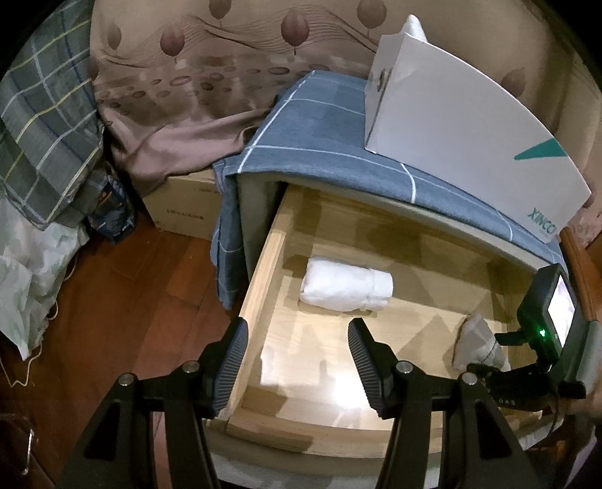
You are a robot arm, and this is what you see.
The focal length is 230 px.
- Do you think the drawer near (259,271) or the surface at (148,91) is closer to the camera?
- The drawer near (259,271)
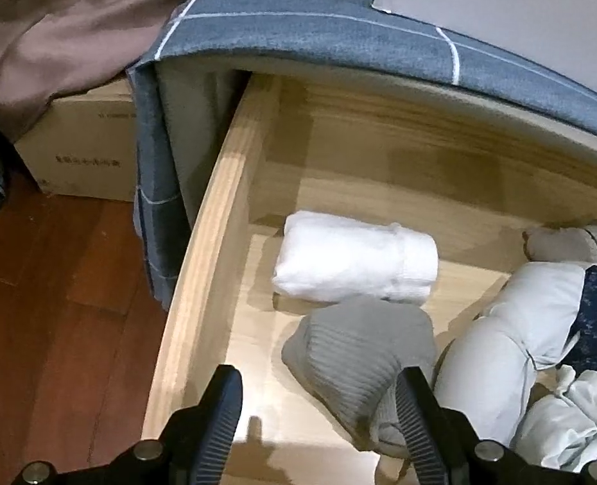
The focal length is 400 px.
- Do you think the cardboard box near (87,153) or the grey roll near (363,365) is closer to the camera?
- The grey roll
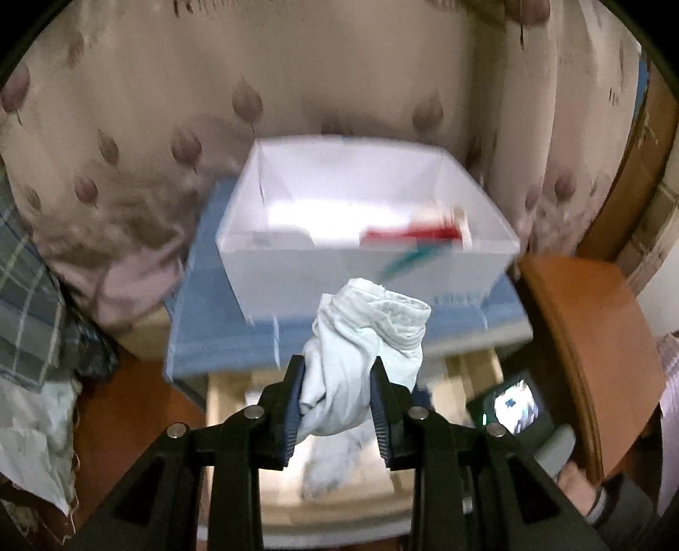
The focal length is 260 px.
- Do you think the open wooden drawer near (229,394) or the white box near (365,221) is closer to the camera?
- The open wooden drawer
